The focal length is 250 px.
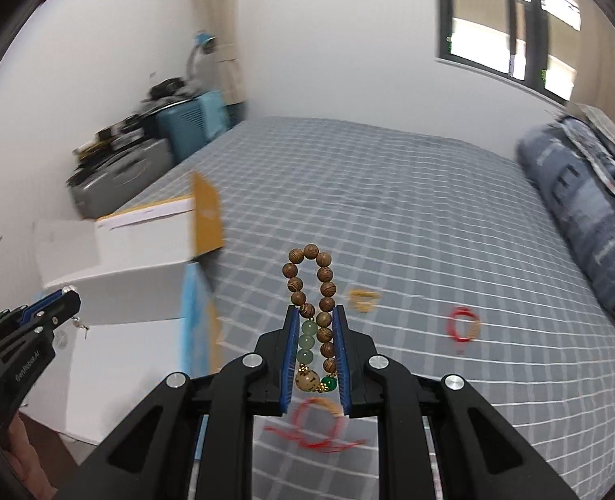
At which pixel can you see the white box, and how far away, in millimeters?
(122, 281), 283 millimeters

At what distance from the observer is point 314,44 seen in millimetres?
862

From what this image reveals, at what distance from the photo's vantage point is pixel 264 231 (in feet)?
1.802

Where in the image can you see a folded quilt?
(582, 208)

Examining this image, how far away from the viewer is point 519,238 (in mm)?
515

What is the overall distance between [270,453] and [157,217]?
50.3cm

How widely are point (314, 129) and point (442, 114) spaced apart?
593 mm

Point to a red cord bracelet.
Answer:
[465, 325]

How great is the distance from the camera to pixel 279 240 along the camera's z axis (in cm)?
51.9

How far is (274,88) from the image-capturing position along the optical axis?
1074 millimetres

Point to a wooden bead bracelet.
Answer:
(326, 291)

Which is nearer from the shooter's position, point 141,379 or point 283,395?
point 283,395

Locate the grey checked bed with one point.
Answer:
(392, 216)

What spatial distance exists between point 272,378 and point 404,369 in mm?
42

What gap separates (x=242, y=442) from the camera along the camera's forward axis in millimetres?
43

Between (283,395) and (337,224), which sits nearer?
(283,395)

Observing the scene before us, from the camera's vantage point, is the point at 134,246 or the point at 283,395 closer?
the point at 283,395

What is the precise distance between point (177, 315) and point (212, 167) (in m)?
0.656

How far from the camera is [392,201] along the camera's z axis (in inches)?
25.37

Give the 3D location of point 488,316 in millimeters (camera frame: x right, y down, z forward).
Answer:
(318, 117, 344)

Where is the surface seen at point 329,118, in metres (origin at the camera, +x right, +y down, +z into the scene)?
(0.104, -0.644, 1.089)

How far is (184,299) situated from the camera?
0.251m
